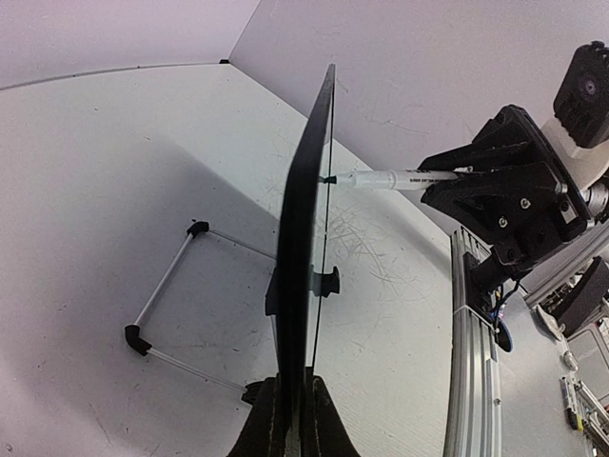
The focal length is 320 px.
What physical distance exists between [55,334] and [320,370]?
232 mm

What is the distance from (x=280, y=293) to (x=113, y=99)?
481 mm

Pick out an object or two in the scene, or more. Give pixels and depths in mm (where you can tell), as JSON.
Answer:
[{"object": "marker", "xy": [381, 179], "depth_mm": 152}, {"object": "board", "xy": [310, 228]}]

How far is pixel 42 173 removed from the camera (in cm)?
26.0

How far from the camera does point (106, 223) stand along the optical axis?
27.2 centimetres

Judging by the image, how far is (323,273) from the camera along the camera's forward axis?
38.6 centimetres

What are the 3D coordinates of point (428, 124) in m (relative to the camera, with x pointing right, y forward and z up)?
(0.299, 0.668, 0.221)

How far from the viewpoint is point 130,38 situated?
0.475 m

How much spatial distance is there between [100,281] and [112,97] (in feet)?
1.034

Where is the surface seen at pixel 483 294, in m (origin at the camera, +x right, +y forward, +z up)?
(0.370, 0.557, -0.142)

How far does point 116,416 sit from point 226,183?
0.305m

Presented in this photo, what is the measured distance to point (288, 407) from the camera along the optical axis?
0.073m

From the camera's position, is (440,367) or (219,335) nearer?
(219,335)

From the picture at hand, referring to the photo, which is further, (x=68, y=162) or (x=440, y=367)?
(x=440, y=367)

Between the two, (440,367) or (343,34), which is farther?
(343,34)

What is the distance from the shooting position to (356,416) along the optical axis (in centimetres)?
26.8

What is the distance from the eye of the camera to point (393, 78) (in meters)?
0.662

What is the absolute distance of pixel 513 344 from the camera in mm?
530
